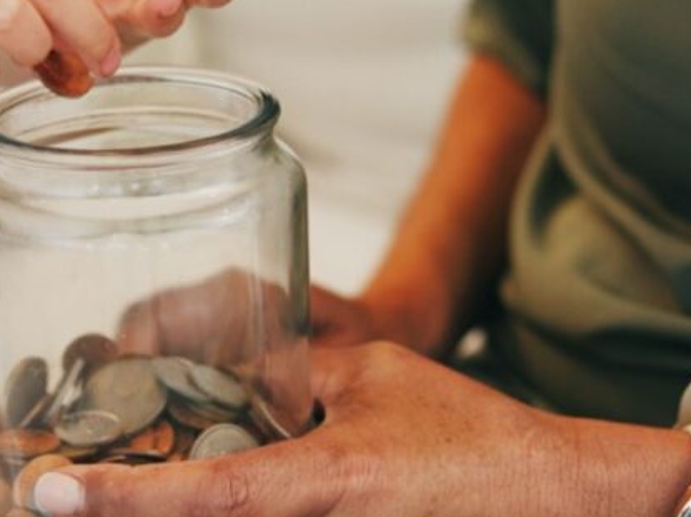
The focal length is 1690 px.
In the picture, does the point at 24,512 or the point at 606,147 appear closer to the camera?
the point at 24,512

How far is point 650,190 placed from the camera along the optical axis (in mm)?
988

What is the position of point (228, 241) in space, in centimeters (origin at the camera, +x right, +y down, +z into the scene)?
(-5, -1, 75)

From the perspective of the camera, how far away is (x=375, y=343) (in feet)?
2.74

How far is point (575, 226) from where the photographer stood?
1.03 meters

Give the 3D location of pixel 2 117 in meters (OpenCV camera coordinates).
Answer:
(-0.15, -0.06, 0.73)

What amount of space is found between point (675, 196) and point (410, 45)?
0.56 metres

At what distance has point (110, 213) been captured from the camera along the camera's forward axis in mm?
717

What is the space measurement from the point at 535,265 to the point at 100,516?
424 mm

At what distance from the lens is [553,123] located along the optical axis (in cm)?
110

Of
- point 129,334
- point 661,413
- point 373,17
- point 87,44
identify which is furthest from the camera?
point 373,17

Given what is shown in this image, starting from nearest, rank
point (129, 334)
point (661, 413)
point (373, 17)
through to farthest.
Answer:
point (129, 334)
point (661, 413)
point (373, 17)

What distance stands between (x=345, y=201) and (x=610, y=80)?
57 centimetres

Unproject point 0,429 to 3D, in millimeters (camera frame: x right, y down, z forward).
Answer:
(-152, 76, 741)

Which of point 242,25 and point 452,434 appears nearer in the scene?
point 452,434

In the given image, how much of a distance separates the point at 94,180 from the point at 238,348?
0.13 metres

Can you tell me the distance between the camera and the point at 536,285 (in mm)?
1018

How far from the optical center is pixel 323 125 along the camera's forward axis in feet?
5.04

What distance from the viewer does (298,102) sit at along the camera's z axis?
5.04 ft

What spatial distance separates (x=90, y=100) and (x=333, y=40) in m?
0.74

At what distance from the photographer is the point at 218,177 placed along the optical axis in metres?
0.72

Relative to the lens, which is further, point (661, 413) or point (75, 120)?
point (661, 413)

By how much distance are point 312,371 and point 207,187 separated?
138 millimetres
